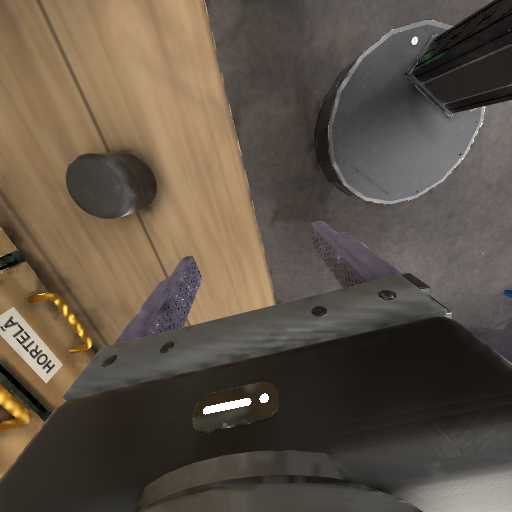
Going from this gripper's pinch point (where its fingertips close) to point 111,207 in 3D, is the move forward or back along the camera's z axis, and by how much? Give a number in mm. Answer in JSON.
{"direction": "forward", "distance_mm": 51}

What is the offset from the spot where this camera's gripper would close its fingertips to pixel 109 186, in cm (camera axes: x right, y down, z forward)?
(-15.2, -7.0, 4.2)

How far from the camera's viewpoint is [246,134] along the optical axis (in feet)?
3.362

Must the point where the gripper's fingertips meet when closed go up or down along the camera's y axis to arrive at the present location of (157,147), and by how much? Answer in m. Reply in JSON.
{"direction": "up", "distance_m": 0.133}

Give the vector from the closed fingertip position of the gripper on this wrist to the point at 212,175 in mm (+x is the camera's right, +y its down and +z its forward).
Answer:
(-56, -104, 103)

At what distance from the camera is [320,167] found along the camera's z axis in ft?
3.367

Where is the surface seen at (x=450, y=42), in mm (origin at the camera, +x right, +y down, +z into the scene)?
(554, -609, 618)

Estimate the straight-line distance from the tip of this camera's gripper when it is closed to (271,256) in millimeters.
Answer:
1103

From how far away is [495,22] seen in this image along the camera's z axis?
0.500m

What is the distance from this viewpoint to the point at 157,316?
0.372 ft

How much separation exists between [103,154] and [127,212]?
0.061 metres

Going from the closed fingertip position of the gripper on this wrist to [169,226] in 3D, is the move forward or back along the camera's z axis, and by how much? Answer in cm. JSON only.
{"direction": "forward", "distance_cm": 12.9}

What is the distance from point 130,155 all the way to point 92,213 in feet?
0.281

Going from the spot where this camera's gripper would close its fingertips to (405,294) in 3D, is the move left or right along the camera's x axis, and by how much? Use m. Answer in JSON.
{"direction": "right", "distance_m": 0.046}

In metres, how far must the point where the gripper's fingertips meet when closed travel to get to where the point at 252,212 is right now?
0.139

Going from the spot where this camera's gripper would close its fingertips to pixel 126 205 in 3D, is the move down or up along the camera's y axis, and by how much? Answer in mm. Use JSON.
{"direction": "up", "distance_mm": 52}

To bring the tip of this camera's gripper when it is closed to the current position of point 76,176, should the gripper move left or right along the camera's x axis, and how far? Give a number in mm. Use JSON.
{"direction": "left", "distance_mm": 182}

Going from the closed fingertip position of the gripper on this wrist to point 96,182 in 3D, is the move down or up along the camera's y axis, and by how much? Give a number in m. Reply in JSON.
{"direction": "up", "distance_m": 0.073}

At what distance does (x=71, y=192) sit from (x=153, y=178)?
87 mm

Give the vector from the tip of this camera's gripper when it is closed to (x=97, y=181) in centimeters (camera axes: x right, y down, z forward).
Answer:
(-16.2, -7.4, 3.9)
